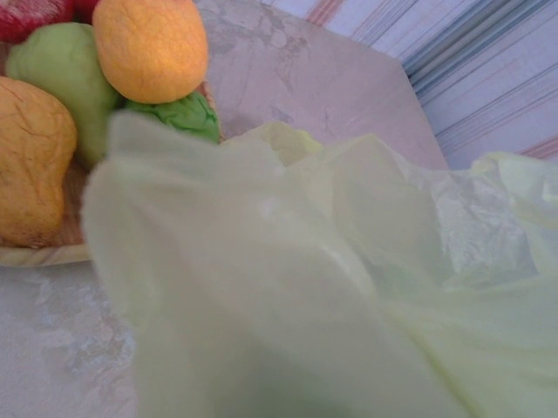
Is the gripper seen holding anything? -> No gripper contact is visible
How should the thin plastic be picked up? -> Pinch a raised fold gently and lift slowly so it doesn't tear.
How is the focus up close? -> Blurry in the foreground
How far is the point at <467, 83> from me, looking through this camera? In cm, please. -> 63.6
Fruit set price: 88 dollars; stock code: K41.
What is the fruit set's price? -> 88 dollars
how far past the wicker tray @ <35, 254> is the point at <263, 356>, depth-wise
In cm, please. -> 6.8
